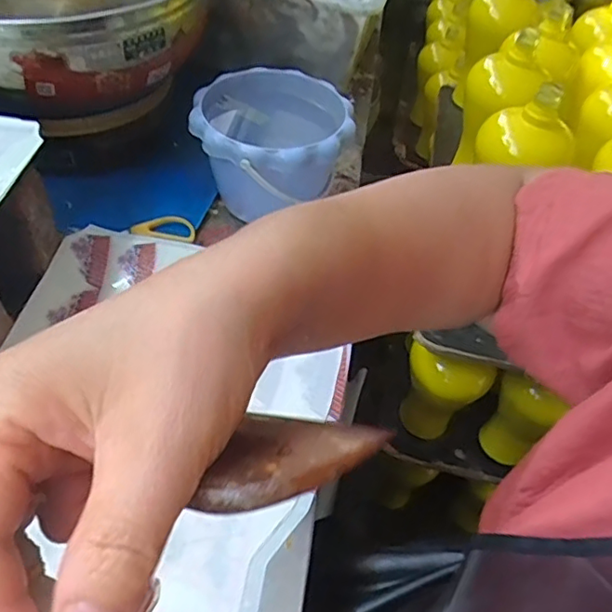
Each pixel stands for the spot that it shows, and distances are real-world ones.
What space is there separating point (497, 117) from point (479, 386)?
1.026 ft

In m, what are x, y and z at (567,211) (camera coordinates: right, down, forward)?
(0.126, -0.046, 0.283)

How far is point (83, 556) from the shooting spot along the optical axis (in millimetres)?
148

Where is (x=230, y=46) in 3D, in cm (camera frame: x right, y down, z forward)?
(-10.2, -34.9, 78.7)

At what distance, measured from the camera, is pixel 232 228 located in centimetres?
62.0

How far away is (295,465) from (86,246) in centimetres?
46.1

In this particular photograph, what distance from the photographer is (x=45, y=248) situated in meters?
0.514

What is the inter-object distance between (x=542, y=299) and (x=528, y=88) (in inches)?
21.08

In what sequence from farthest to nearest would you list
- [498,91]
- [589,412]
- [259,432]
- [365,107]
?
[365,107], [498,91], [589,412], [259,432]

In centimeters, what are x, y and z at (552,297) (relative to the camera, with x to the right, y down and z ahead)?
(11.8, -0.4, 28.1)

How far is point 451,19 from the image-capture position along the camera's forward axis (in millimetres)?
1400

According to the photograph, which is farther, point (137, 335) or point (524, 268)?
point (524, 268)

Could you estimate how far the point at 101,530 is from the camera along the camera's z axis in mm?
150

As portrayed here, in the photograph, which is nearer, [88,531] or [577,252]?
[88,531]

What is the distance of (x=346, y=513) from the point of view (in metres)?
0.950

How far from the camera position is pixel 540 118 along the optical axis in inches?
24.02

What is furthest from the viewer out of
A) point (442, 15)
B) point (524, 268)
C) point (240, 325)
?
point (442, 15)

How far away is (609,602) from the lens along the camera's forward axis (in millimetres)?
204

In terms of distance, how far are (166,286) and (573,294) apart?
191 mm

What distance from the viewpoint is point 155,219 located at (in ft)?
1.967

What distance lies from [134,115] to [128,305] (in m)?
0.526

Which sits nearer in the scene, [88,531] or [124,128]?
[88,531]
